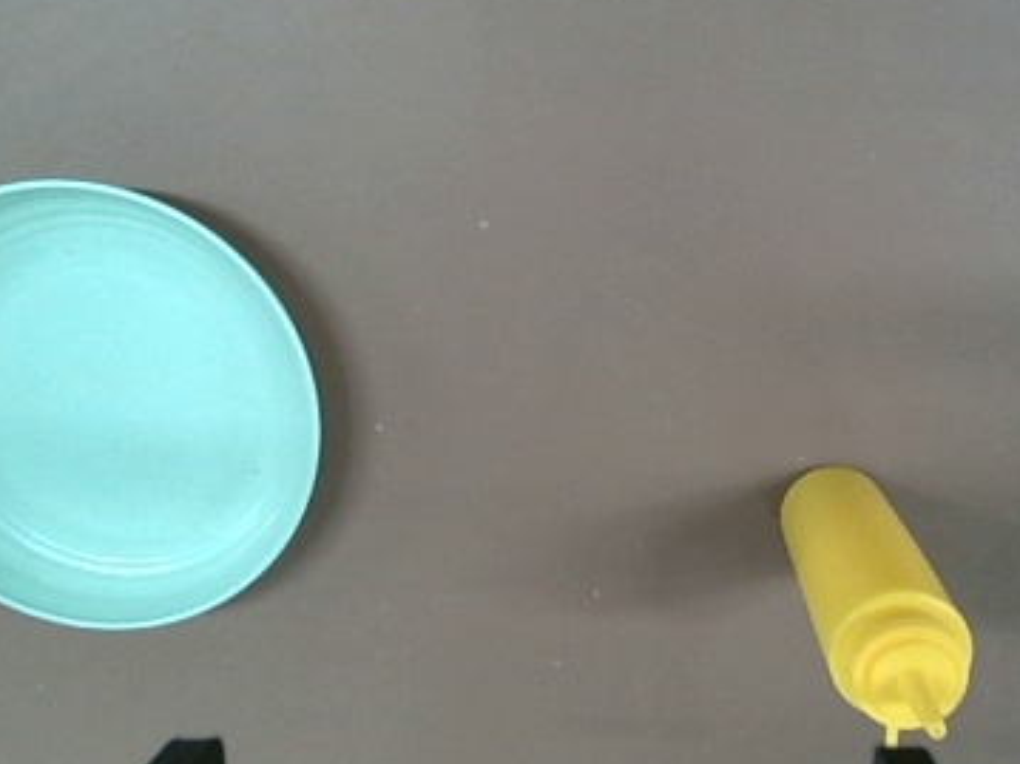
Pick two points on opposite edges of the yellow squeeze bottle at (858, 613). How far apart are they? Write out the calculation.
Real size ≈ 4.7 cm
Opposite edges: (818, 638), (932, 569)
Size in the image = √((932 - 818)² + (638 - 569)²) = 133 px
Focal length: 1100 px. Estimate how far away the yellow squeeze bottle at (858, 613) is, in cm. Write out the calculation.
Distance from the camera = focal length · real size / size in the image = 1100 · 4.7 / 133 = 38.9 cm
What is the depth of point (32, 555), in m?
0.50
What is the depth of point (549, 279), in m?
0.47
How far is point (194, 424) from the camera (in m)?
0.48
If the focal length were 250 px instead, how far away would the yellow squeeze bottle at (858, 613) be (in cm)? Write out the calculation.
Distance from the camera = focal length · real size / size in the image = 250 · 4.7 / 133 = 8.8 cm
